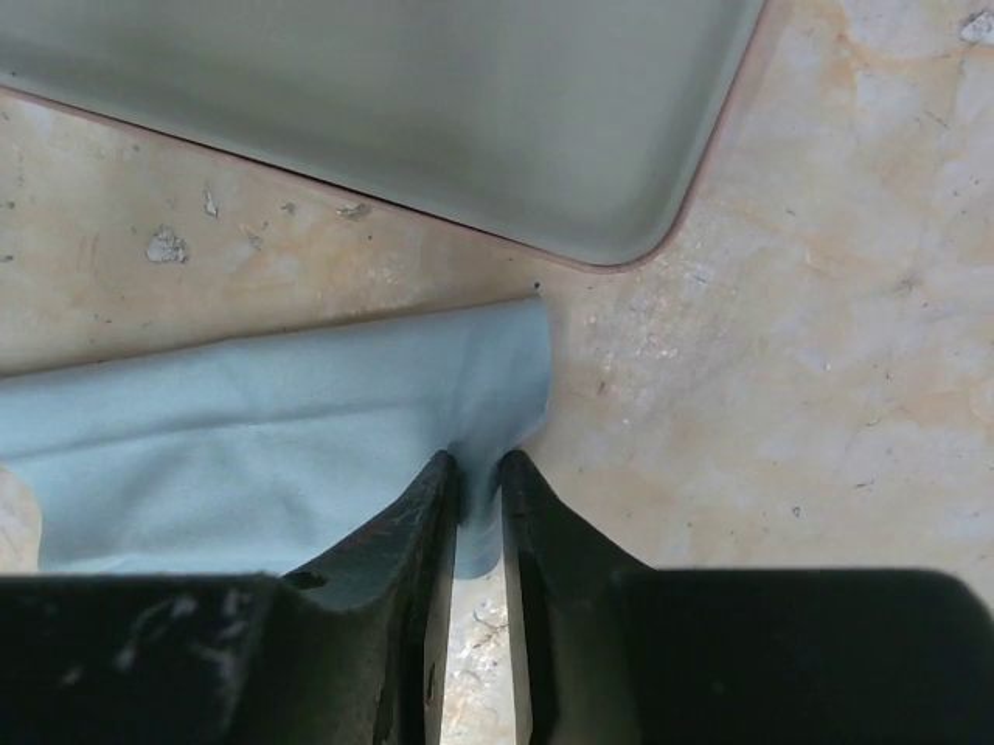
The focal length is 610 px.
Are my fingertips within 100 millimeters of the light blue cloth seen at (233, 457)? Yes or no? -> yes
